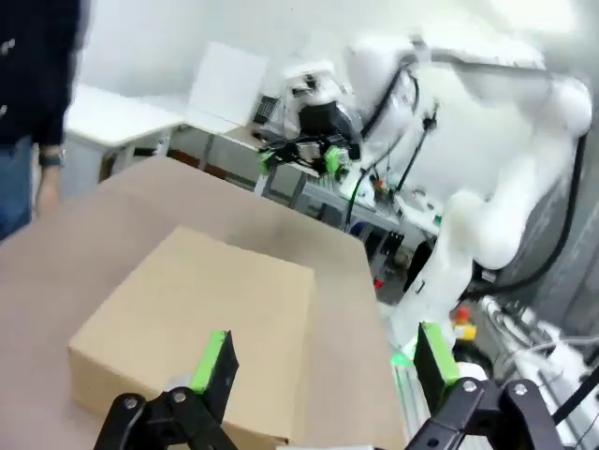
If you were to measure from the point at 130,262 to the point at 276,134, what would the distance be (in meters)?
1.806

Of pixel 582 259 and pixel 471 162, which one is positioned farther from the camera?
pixel 471 162

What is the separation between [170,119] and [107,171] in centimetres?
109.5

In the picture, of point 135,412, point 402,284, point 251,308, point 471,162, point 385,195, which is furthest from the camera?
point 471,162

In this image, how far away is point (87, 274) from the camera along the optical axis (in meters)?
0.372

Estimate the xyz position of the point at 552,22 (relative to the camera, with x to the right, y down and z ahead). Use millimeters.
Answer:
(1954, -1599, 1716)

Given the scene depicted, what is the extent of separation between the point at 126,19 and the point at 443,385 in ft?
7.499

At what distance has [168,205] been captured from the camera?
2.005ft

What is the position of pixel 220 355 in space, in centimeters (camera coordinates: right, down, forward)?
(-3.0, 4.8, 12.0)

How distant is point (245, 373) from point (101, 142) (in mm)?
779

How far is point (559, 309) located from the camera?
2.177 meters

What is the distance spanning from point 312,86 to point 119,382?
0.460 meters

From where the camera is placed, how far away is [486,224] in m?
0.592

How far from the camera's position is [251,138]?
179.3cm

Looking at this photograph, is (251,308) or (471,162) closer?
(251,308)

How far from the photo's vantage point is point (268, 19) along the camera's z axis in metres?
2.645

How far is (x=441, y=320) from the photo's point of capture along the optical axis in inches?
28.41

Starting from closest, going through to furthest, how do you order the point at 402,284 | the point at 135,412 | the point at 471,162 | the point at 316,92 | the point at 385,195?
the point at 135,412, the point at 316,92, the point at 385,195, the point at 402,284, the point at 471,162

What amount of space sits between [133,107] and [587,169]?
340.1 centimetres

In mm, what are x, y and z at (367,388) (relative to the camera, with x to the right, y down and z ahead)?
(91, 214, 419)

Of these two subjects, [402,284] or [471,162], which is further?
[471,162]

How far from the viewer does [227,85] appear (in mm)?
1867

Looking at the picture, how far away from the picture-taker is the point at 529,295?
261.5cm
